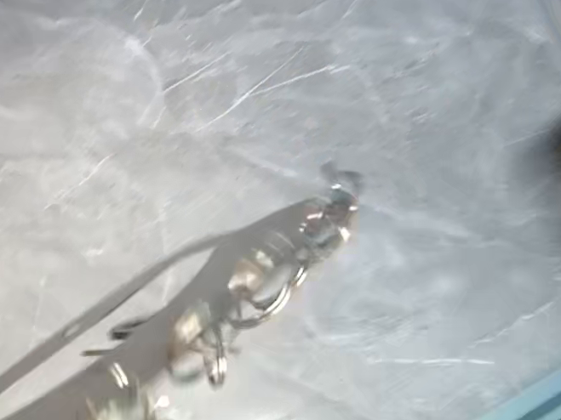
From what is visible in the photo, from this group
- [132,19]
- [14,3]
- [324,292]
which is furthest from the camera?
[324,292]

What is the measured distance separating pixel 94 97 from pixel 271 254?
0.183 metres

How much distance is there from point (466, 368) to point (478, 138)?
0.617ft

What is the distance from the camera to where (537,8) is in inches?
25.40

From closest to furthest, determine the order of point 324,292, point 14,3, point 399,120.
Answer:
point 14,3 < point 324,292 < point 399,120

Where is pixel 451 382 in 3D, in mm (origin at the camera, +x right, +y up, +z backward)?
(128, -131, -534)

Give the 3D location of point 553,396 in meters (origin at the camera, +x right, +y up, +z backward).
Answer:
(0.213, -0.147, -0.578)

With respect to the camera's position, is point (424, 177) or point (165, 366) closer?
point (165, 366)

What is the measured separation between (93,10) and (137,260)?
0.192 meters

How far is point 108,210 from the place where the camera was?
16.56 inches

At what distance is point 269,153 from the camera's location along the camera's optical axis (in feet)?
1.612

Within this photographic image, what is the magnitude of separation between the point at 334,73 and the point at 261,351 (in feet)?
0.757

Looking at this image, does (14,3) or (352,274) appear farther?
(352,274)

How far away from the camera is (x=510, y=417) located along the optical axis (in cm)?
55.4

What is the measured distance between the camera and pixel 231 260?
461 mm

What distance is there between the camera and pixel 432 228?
550 mm

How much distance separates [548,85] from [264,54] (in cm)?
27.9

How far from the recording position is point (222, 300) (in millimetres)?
453

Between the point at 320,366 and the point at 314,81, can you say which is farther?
the point at 314,81

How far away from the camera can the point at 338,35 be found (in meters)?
0.541

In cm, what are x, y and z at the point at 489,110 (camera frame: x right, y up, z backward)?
(17.1, 8.3, -59.9)

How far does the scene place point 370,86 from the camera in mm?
547

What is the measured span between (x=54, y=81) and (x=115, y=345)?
196 mm
